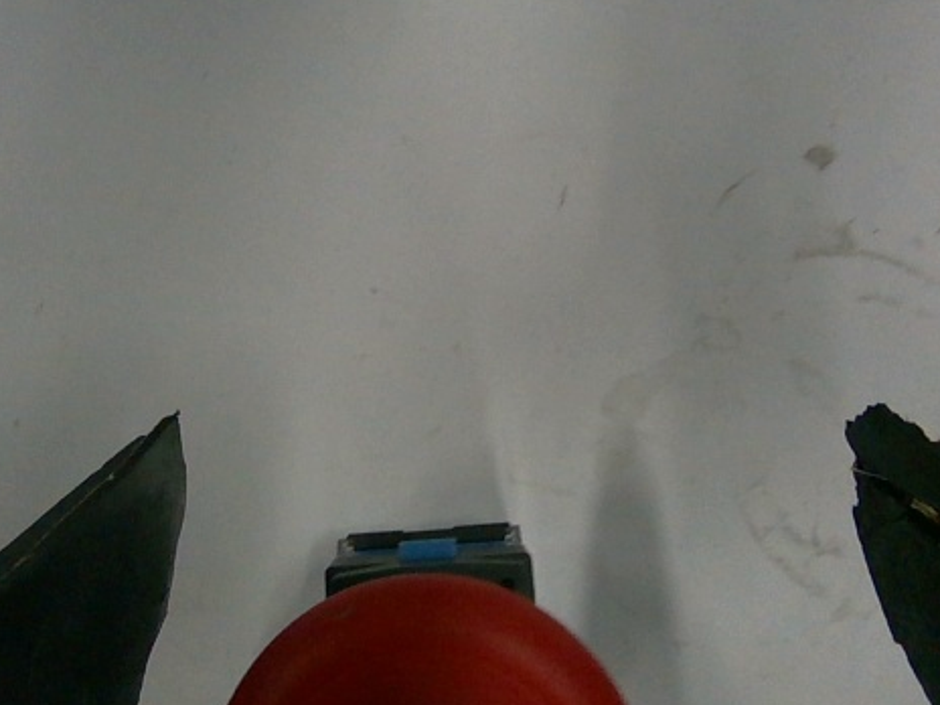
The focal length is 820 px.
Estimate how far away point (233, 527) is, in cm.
14.0
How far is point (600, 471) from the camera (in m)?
0.142
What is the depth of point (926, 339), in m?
0.147
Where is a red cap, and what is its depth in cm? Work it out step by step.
Location: (410, 659)
Edges: (256, 661), (596, 661)
Apparent size = 596 - 256 = 340 px
Physical size ≈ 3.5 cm
Distance from the camera = focal length · physical size / apparent size = 820 · 3.5 / 340 = 8.4 cm
